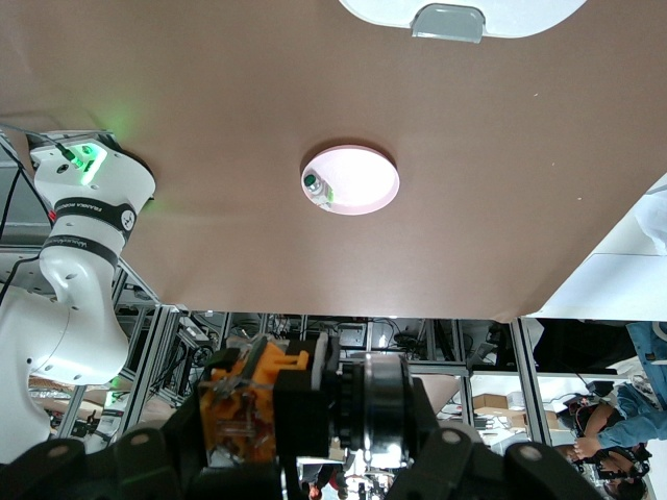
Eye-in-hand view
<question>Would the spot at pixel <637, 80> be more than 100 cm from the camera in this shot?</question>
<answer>No.</answer>
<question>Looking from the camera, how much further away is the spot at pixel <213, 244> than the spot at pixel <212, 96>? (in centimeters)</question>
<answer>37.0</answer>
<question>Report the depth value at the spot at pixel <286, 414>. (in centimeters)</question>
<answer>11.9</answer>
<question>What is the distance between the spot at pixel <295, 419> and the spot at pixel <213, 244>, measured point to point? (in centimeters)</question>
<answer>93.0</answer>
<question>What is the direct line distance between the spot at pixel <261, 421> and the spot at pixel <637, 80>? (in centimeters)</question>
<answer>70.8</answer>
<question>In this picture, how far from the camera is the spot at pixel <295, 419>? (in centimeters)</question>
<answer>11.9</answer>
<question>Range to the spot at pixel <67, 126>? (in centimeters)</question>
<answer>69.4</answer>
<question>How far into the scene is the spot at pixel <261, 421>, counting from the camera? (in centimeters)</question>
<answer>12.1</answer>
